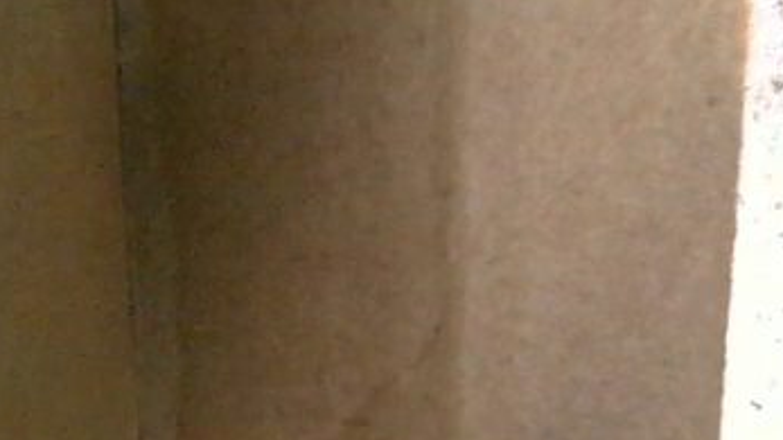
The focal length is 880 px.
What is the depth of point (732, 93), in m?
0.051
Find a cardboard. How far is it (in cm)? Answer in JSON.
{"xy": [447, 3], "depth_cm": 4.8}
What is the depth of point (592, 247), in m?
0.052
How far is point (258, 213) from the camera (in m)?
0.053
